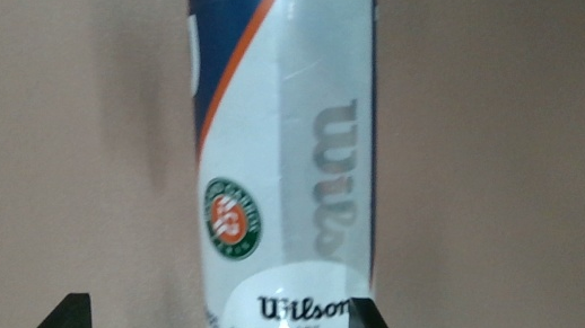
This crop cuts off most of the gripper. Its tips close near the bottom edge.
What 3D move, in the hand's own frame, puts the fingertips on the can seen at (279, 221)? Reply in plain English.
21 mm to the right, 41 mm up and 8 mm back in the hand's frame.
